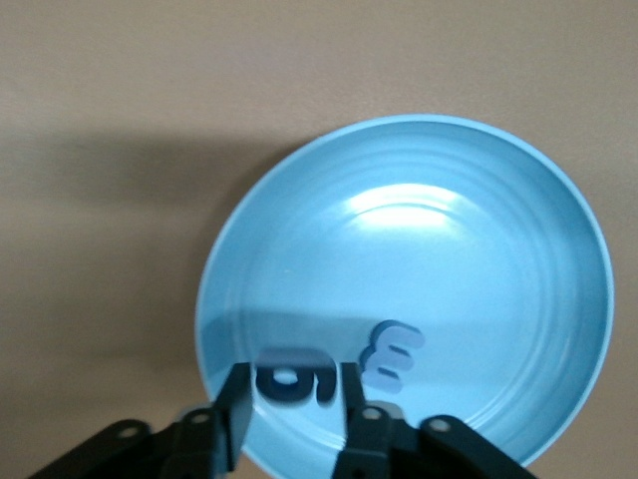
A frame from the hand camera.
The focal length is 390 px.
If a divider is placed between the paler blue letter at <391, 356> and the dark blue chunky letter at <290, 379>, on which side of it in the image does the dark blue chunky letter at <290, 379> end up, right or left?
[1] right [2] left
2

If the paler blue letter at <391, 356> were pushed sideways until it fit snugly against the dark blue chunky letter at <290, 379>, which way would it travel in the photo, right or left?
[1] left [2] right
1

